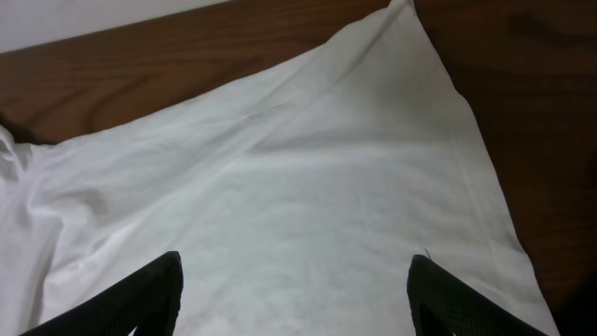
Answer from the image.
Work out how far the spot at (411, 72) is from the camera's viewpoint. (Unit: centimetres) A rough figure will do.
About 24 cm.

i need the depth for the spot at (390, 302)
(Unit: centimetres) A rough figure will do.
About 22 cm.

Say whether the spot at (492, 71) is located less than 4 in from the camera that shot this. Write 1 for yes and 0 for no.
0

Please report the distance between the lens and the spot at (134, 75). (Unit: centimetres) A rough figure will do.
About 32 cm.

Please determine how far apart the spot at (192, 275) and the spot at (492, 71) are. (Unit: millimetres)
About 294 mm.

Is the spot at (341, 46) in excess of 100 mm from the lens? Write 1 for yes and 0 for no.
1

